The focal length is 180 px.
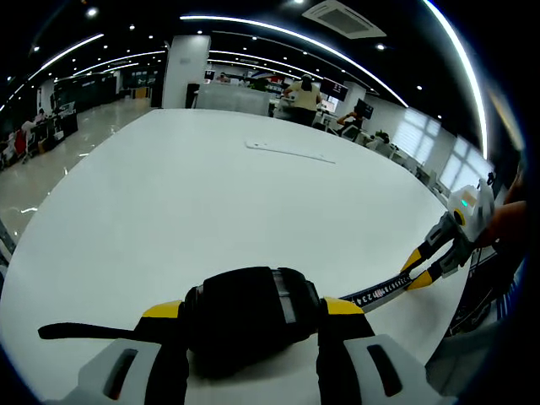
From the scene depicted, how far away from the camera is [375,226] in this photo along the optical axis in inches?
11.09

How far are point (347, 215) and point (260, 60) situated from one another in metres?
7.259

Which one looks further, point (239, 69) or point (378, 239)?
point (239, 69)

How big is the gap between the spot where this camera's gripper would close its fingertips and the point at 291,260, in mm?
88

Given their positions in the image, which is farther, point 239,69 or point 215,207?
point 239,69

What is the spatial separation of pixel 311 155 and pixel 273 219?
12.29 inches

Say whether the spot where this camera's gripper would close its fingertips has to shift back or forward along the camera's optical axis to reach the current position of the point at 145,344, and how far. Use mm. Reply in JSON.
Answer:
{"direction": "back", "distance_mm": 69}

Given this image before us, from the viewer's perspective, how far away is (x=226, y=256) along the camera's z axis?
186 millimetres

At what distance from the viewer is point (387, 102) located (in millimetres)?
4221

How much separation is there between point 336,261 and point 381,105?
7149 mm

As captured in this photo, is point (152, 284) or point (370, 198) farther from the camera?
point (370, 198)

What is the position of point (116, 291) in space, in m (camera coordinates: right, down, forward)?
(-0.144, 0.077, 0.121)

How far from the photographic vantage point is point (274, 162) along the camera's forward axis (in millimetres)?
383

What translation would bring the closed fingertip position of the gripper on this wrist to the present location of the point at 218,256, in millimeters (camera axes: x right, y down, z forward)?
(-50, -13, 68)

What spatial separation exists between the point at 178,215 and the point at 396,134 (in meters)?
6.513

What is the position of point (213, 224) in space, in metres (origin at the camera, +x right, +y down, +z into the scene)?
(-0.060, 0.014, 0.216)

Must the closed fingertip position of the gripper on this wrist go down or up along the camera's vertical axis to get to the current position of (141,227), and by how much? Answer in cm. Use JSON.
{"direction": "up", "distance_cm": 4.2}

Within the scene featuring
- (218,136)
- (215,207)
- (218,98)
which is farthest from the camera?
(218,98)

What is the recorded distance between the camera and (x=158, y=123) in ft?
1.643

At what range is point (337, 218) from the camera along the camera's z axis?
0.273 meters

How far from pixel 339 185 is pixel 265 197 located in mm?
194

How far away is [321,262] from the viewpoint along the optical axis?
203 millimetres

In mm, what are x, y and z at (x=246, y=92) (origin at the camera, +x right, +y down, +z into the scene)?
(-97, -759, 933)

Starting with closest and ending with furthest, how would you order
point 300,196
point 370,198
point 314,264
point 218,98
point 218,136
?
point 314,264
point 300,196
point 370,198
point 218,136
point 218,98

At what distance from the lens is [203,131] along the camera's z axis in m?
0.472

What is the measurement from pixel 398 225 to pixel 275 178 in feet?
0.940

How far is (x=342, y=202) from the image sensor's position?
31.5cm
